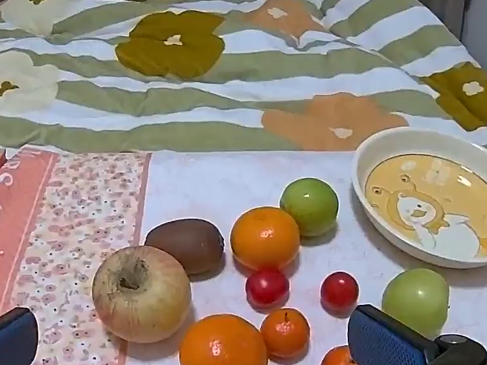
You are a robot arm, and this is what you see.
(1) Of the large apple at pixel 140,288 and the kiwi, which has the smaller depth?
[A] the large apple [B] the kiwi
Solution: A
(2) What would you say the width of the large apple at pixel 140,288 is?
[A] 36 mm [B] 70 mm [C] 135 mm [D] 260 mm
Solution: B
